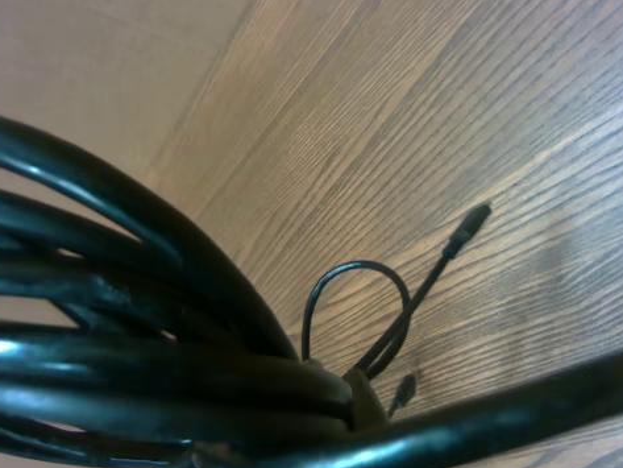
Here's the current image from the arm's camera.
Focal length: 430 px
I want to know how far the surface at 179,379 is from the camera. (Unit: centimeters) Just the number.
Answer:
7.9
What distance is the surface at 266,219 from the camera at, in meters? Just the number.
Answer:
0.478
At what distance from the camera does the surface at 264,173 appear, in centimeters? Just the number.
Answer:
48.6
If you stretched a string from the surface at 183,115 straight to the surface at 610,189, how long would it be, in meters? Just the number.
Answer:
0.562
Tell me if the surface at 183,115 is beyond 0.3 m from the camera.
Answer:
Yes.
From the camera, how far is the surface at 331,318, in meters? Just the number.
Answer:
0.398
